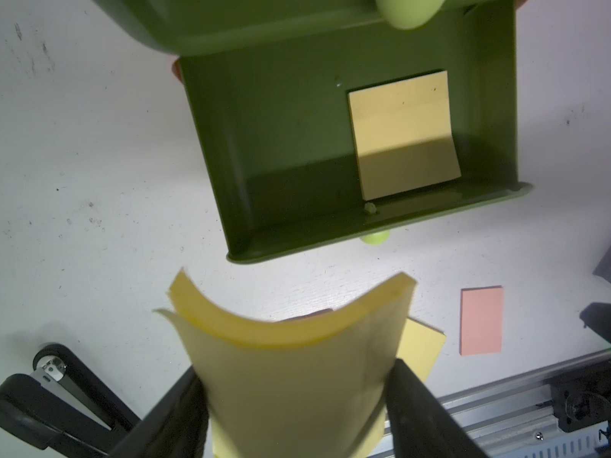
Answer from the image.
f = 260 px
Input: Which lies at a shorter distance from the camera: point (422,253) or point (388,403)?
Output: point (388,403)
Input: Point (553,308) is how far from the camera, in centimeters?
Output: 31.8 cm
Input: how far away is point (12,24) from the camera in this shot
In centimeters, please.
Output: 23.8 cm
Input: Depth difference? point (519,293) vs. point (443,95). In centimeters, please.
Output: 11.4 cm
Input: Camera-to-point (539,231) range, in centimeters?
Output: 30.3 cm
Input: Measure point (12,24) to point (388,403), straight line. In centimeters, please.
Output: 41.3 cm
